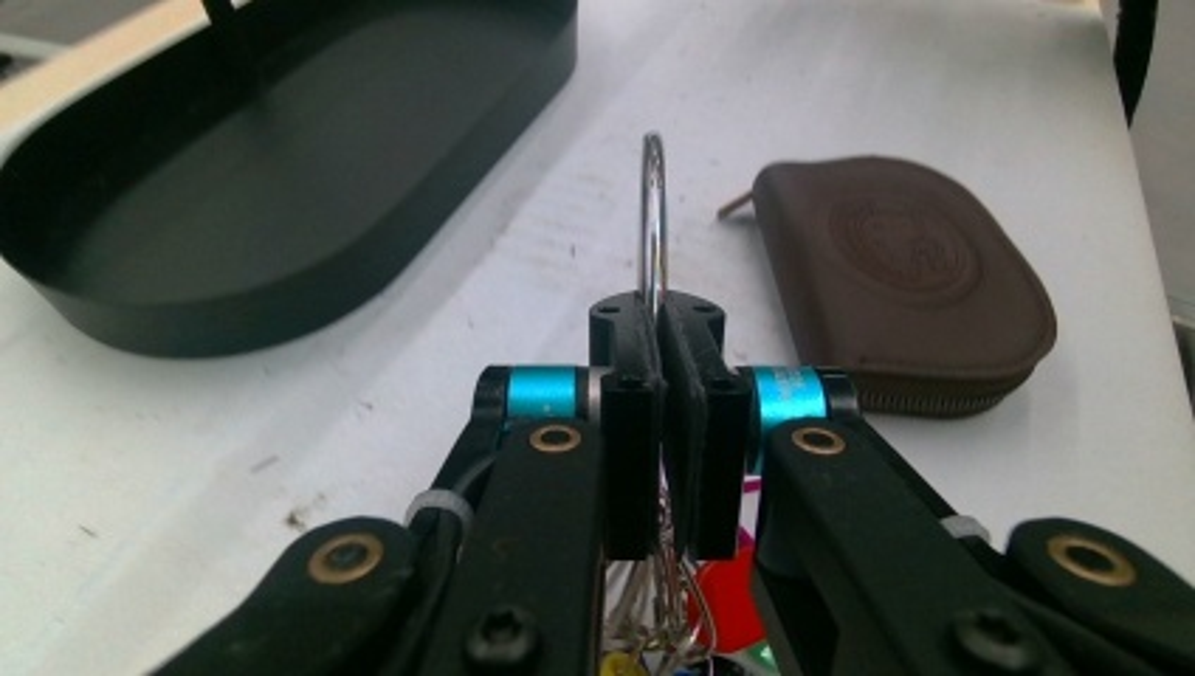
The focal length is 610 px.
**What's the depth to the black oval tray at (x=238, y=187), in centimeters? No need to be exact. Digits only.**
26

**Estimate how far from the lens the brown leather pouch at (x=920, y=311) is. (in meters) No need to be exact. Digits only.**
0.20

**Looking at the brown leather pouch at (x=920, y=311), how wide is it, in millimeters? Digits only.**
87

